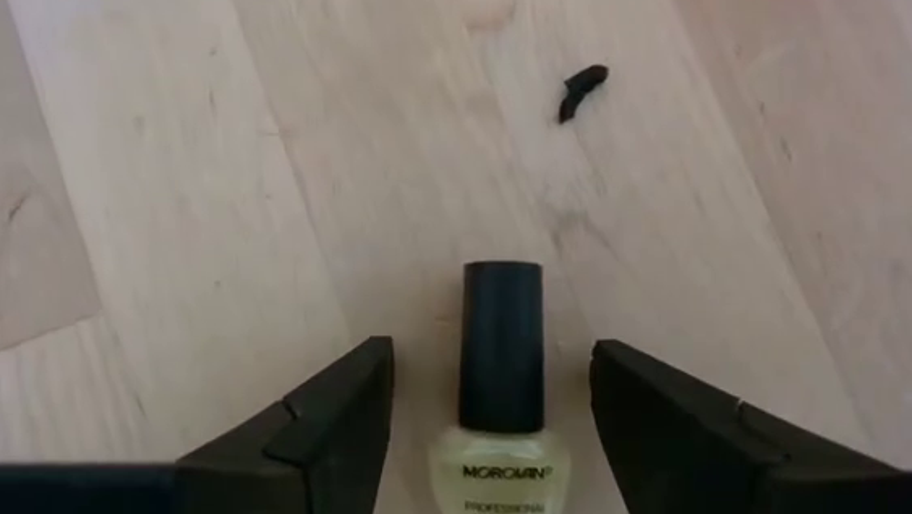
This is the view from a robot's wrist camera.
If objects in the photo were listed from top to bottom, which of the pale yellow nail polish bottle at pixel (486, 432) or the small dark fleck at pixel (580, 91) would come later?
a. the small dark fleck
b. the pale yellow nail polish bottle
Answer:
b
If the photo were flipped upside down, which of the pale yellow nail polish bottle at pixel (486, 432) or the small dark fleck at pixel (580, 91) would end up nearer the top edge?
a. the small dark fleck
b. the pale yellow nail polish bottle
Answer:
b
